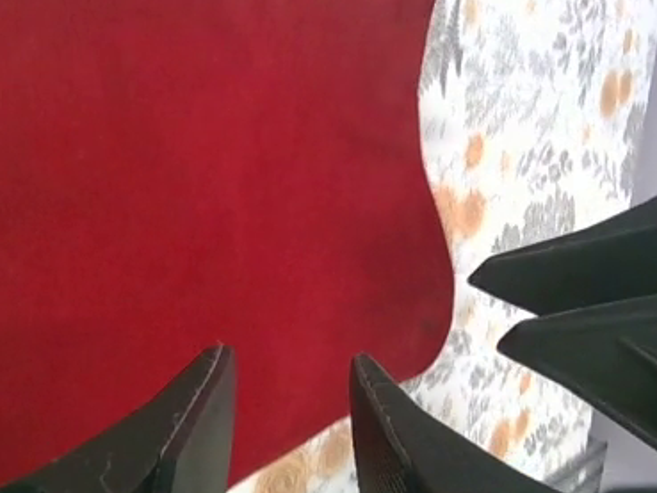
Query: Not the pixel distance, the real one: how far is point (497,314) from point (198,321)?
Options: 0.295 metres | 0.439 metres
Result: 0.295 metres
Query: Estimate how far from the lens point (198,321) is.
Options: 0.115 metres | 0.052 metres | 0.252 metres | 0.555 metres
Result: 0.252 metres
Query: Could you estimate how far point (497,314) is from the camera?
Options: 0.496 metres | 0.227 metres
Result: 0.496 metres
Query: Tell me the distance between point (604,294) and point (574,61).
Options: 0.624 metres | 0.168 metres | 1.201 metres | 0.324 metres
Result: 0.324 metres
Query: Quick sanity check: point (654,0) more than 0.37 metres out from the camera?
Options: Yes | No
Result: Yes
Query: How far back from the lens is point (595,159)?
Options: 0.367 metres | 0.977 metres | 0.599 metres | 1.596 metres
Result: 0.599 metres
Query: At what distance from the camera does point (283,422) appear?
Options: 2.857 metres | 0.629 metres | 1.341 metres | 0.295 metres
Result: 0.295 metres
